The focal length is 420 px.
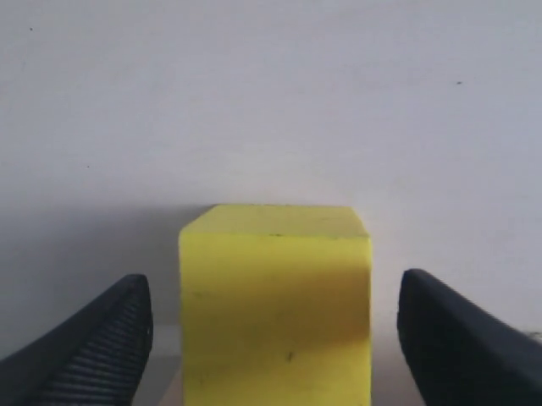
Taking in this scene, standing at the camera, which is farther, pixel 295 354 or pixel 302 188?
pixel 302 188

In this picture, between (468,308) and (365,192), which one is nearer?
(468,308)

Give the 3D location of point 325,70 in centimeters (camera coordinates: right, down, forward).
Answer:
(2.4, -5.0, 17.9)

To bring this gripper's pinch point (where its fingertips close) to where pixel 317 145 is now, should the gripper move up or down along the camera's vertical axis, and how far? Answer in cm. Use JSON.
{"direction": "up", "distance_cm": 5.2}

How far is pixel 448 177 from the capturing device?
0.177m

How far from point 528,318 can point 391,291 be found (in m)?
0.058

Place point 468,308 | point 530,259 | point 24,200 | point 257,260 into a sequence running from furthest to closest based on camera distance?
point 24,200
point 530,259
point 257,260
point 468,308

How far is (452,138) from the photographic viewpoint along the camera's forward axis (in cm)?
17.6

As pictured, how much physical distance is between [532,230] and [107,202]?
0.187 m

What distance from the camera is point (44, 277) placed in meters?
0.204

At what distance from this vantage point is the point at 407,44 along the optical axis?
17.4cm

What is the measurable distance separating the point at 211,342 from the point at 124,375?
38 mm

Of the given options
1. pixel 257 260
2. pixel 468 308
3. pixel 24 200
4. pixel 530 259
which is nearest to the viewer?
pixel 468 308

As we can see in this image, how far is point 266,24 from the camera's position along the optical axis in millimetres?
180

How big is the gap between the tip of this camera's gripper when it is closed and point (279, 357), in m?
0.022

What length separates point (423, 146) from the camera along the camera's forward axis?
0.582 ft

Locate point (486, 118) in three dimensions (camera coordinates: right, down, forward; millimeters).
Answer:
(89, -28, 174)

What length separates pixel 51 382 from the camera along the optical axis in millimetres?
67

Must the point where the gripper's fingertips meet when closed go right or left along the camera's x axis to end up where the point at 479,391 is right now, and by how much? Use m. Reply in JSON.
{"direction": "right", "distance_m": 0.036}

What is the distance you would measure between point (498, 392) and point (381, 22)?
14.7cm

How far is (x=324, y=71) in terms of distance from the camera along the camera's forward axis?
17.9 centimetres

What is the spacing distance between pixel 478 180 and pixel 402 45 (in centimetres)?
6.5

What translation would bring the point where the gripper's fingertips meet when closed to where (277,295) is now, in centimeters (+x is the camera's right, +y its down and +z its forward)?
(0.1, 0.0, 0.8)

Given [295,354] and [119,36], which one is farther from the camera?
[119,36]

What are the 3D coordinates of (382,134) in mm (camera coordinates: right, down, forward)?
(48, -22, 179)

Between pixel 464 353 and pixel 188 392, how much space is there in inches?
3.53

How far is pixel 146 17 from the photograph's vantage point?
0.185m
